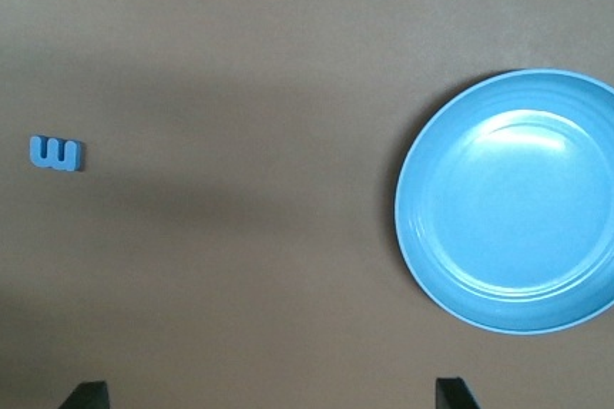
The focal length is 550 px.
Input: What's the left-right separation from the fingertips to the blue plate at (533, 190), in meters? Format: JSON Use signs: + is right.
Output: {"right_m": 0.180}
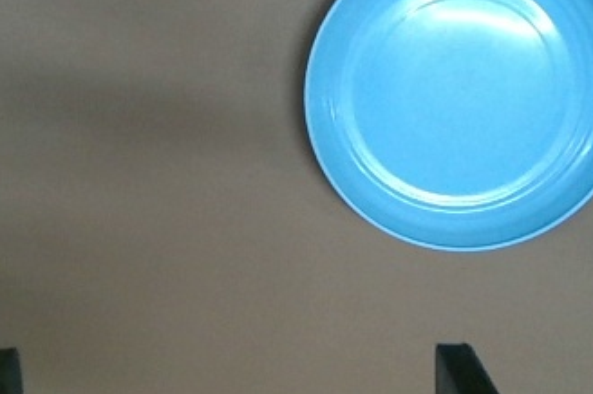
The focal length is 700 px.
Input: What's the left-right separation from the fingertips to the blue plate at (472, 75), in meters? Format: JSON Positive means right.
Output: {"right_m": 0.134}
